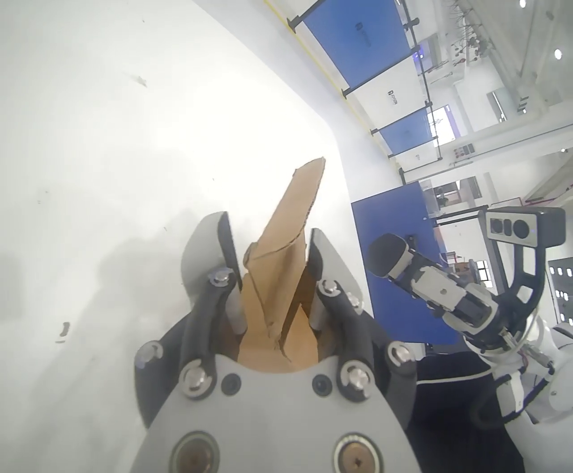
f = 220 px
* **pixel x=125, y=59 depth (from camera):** 18.0 cm
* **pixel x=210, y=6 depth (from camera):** 143.3 cm
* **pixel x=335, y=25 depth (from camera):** 247.5 cm
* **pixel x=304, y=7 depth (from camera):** 229.9 cm
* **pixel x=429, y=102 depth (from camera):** 378.1 cm
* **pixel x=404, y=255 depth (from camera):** 26.9 cm
